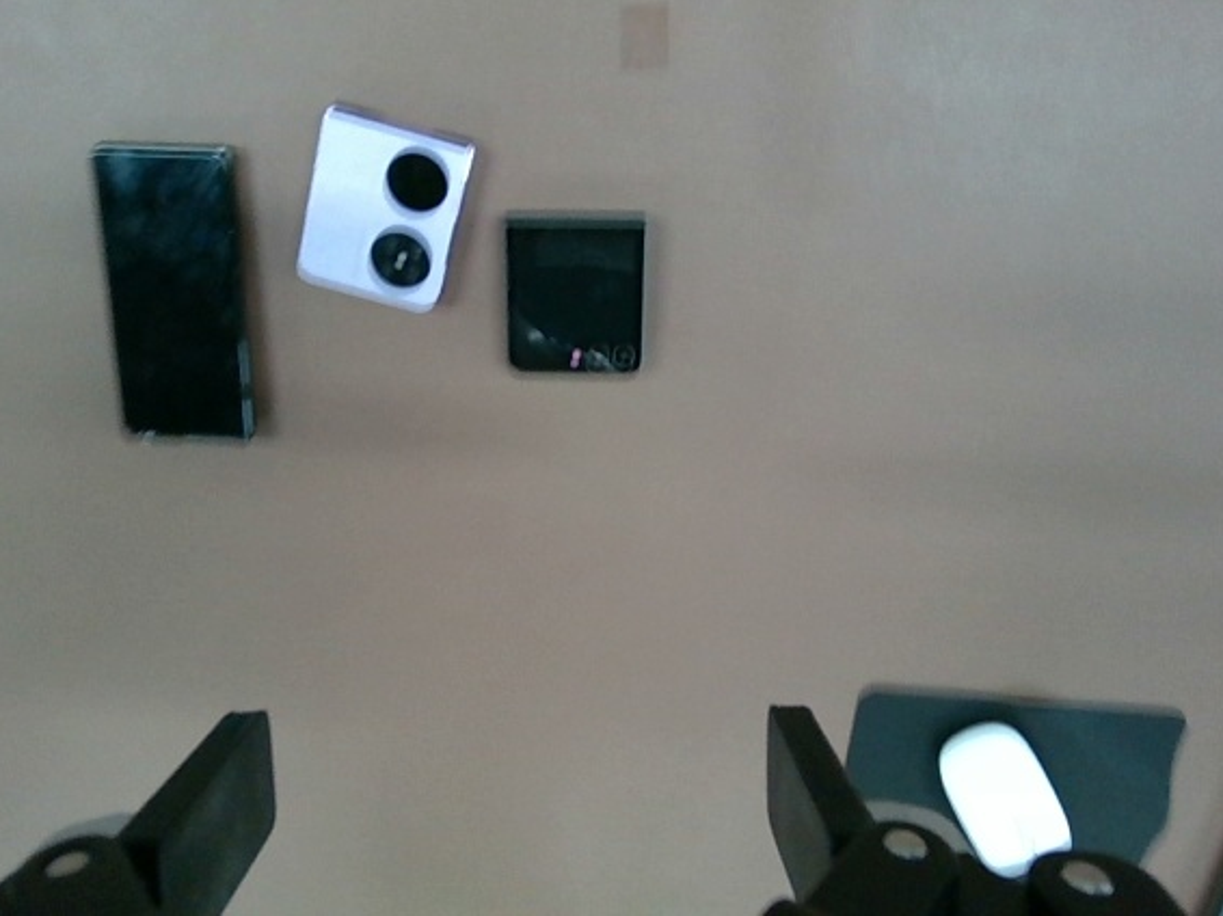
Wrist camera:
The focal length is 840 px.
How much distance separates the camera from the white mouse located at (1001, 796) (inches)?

20.0 inches

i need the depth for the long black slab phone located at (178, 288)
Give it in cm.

44.0 centimetres

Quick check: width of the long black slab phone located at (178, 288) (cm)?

7.5 centimetres

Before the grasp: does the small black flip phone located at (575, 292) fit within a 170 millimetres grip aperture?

yes

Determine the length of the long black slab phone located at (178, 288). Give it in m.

0.153 metres

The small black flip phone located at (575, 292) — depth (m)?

0.437 metres

